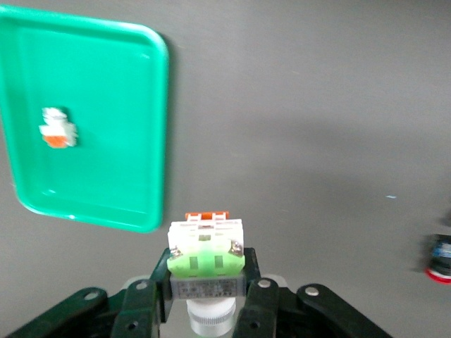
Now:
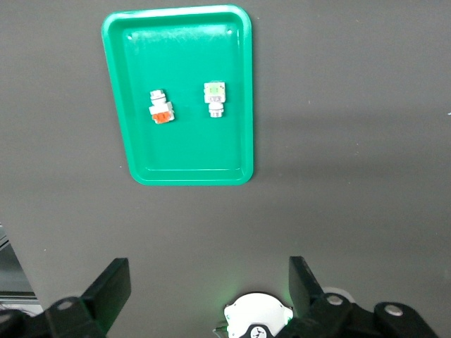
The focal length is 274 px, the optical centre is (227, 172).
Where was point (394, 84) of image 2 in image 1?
[332, 153]
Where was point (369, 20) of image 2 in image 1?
[310, 75]
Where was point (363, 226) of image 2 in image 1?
hidden
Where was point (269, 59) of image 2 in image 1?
[190, 96]
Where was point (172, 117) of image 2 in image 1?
[71, 143]
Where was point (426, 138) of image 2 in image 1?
[362, 218]
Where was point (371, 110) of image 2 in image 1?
[304, 176]
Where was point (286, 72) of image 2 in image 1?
[209, 115]
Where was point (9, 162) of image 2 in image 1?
out of view
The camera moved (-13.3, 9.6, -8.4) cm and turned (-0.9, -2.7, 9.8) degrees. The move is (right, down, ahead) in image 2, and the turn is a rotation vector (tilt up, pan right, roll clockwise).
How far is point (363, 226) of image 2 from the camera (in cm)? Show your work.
Match in image 1: hidden, so can't triangulate
Estimated depth ≈ 62.4 cm
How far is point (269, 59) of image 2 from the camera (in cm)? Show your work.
Match in image 1: (190, 96)
Lens distortion: small
Corrected for the turn = (190, 96) rotated by (0.9, 2.7, -9.8) degrees = (190, 98)
Disparity in x = 190 − 269 = -79 px
Pixels from centre = 190 − 227 = -37 px
Depth = (focal length × move right − pixels from centre × move ahead) ÷ disparity = (274 × (-13.3) − (-37) × (-8.4)) ÷ (-79) = (-3644.2 − 310.8) ÷ (-79) = -3955 ÷ (-79) = 50.1 cm
